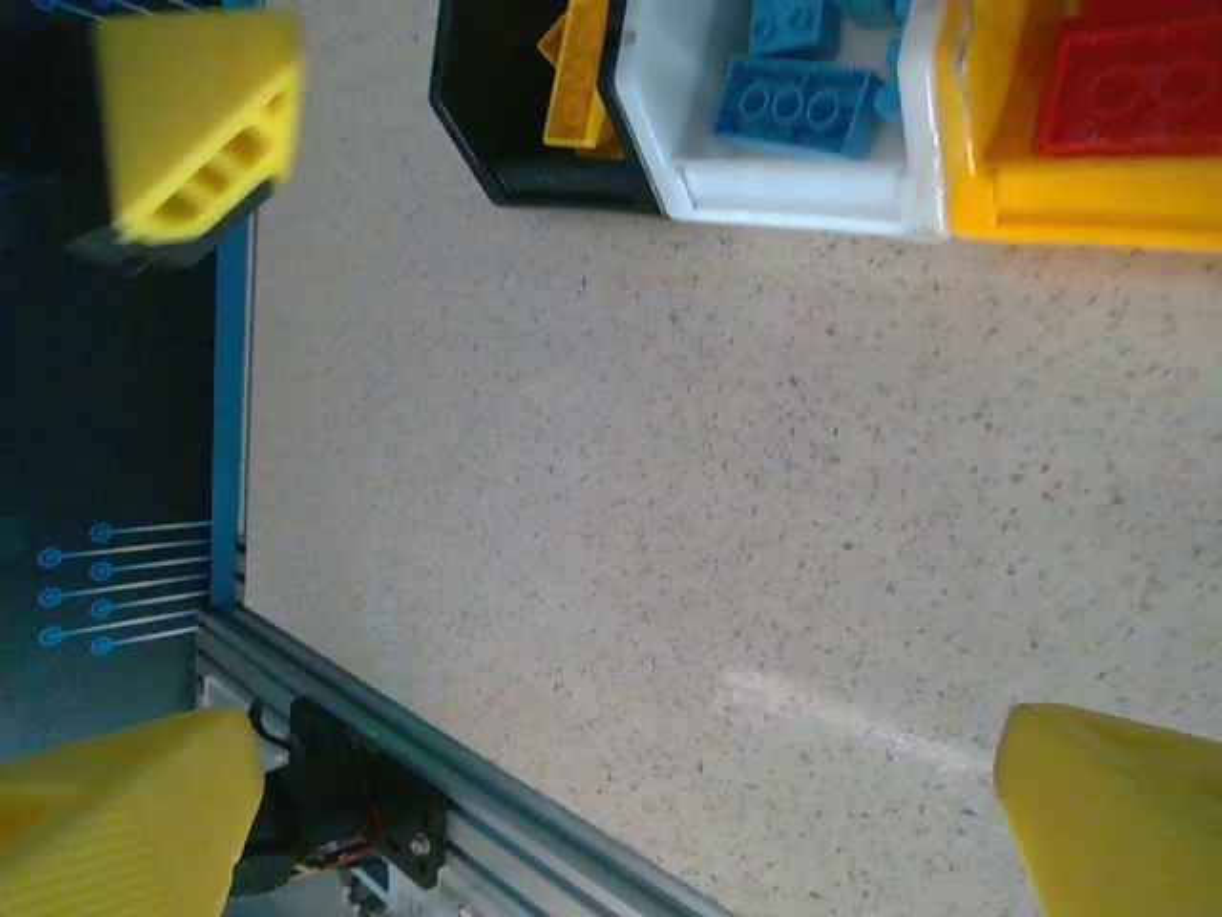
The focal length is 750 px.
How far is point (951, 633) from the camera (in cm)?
28.8
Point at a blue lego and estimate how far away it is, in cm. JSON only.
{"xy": [783, 33], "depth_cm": 29.8}
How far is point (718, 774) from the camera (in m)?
0.360
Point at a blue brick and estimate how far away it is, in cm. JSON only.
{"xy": [778, 104], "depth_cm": 29.8}
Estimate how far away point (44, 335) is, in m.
0.635
